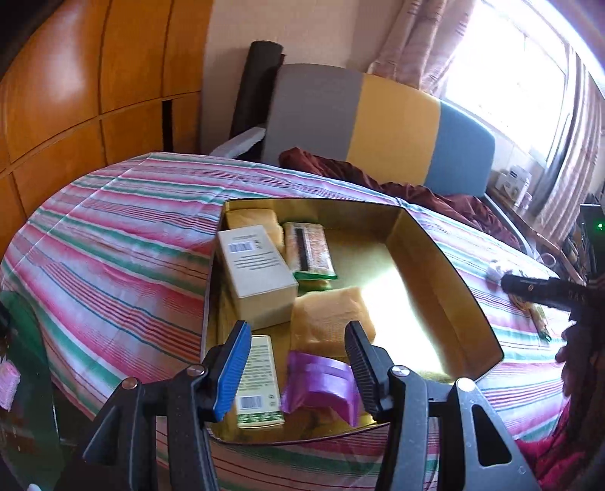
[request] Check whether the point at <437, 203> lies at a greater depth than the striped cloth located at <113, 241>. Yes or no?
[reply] Yes.
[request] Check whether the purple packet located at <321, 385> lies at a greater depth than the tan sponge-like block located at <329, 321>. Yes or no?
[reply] No.
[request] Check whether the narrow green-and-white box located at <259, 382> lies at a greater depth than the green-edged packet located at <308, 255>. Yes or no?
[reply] No.
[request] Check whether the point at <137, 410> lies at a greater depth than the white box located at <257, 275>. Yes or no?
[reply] No.
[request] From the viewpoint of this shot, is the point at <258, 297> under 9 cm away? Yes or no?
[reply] No.
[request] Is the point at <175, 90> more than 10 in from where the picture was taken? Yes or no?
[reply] Yes.
